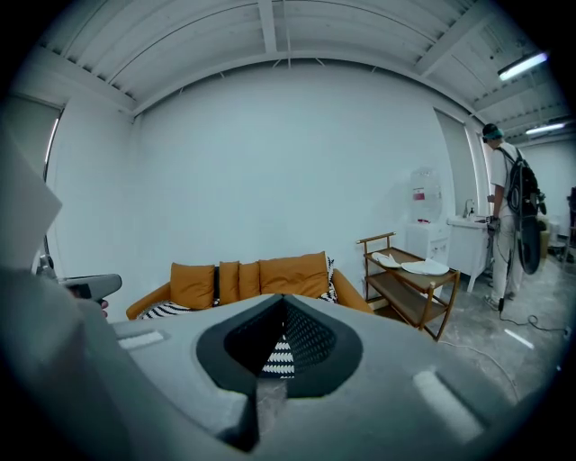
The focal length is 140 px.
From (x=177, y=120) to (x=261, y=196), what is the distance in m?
1.361

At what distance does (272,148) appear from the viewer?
104.2 cm

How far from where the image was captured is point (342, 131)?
3.313 feet

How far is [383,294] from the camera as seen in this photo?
758 millimetres

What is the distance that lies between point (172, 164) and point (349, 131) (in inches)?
68.11

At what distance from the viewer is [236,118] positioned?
40.12 inches

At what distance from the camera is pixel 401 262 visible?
715mm

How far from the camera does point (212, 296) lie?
980mm

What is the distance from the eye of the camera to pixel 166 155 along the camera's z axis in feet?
3.469

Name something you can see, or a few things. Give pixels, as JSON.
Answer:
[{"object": "person", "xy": [508, 210]}]

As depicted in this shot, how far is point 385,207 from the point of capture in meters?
1.057

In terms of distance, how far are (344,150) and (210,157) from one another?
3.872 ft

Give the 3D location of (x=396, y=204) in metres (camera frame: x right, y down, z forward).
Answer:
(1.012, -0.212, 1.050)

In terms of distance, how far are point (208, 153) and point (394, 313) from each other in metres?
2.241

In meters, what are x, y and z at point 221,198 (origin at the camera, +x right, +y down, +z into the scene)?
(-0.548, -0.250, 1.084)
